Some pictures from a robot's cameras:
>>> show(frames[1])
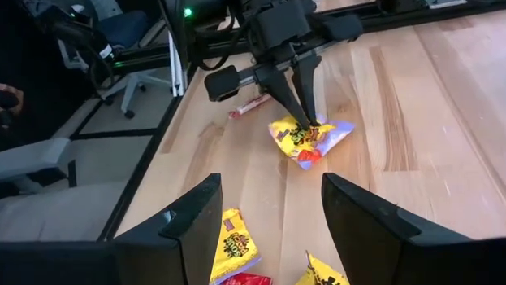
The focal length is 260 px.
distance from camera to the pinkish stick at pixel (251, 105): 38.0 cm.
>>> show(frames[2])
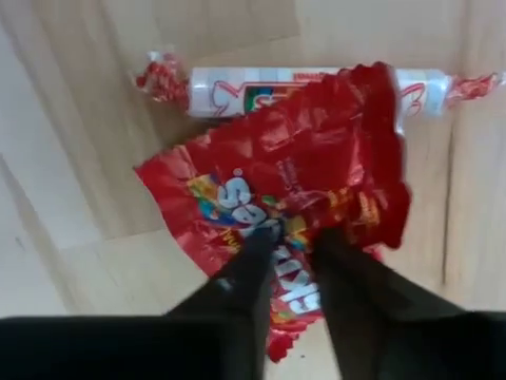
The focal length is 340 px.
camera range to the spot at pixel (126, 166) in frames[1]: 164.7 cm.
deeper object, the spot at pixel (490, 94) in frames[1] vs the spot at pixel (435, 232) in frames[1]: The spot at pixel (490, 94) in frames[1].
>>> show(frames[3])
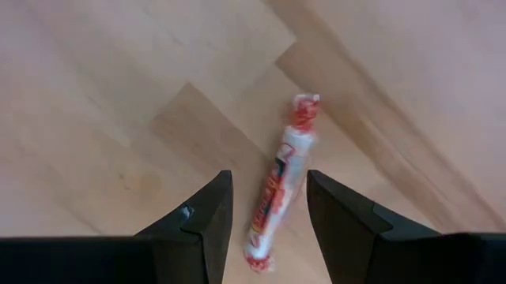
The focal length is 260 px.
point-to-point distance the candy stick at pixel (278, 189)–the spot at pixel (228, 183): 3.3 cm.
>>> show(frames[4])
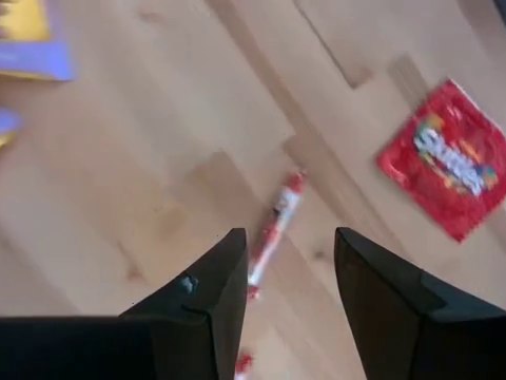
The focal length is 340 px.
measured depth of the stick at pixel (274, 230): 21.9 cm.
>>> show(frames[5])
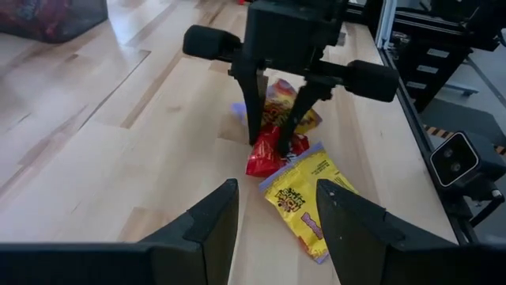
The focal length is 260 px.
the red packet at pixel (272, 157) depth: 23.6 cm.
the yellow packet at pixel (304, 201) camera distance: 21.0 cm.
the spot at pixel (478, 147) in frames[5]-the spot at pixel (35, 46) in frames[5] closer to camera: The spot at pixel (478, 147) in frames[5].
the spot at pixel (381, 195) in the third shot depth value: 12.5 cm.
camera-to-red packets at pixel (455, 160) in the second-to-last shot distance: 21.8 cm.
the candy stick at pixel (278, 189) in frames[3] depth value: 11.6 cm.
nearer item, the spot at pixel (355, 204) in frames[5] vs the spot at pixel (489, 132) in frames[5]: The spot at pixel (355, 204) in frames[5].
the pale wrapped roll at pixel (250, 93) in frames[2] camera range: 7.5 cm.
